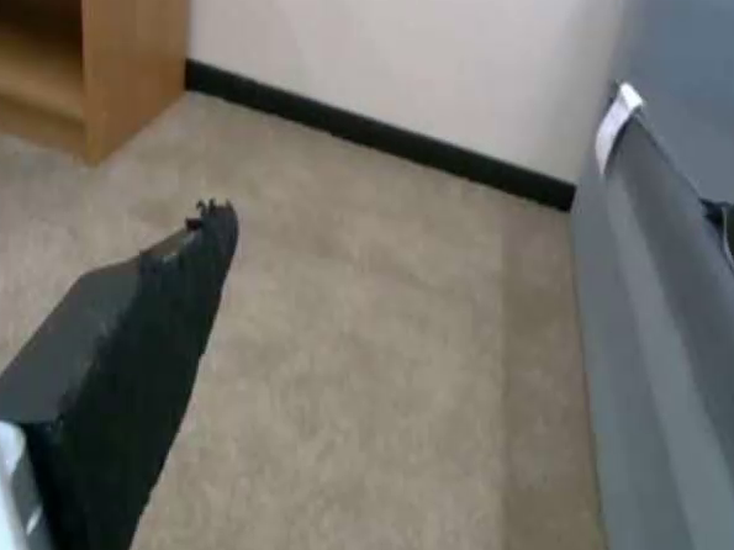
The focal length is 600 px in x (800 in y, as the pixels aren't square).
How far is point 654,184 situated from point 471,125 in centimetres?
59.0

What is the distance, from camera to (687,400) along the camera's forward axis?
481 mm

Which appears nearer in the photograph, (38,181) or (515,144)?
(38,181)

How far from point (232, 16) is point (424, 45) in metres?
0.39

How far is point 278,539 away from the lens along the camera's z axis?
2.002 ft

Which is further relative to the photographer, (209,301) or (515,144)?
(515,144)

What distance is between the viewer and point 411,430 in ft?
2.41

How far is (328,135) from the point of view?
1.25 metres

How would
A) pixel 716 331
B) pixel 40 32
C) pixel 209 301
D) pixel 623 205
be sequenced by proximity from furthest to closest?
pixel 40 32
pixel 623 205
pixel 716 331
pixel 209 301

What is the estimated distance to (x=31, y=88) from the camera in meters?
1.00

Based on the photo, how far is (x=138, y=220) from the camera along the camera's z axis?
0.93 metres

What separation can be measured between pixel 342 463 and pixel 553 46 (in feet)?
2.44

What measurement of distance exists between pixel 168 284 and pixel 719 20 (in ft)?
3.38

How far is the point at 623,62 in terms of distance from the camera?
0.98 metres

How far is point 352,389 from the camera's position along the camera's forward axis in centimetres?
76.6

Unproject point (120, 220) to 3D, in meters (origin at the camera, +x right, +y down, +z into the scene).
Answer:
(-0.357, -0.062, 0.924)

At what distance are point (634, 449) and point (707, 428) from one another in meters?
0.14

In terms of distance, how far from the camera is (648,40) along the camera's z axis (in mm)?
926

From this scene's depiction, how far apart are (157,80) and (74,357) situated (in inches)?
45.60

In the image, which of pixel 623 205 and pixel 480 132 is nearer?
pixel 623 205

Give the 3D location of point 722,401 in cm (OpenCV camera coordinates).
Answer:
(27.0, 7.3, 43.1)

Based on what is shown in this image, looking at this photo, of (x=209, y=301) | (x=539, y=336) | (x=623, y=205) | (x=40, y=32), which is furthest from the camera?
(x=40, y=32)

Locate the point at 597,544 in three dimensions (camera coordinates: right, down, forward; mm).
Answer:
(261, 228, 663)
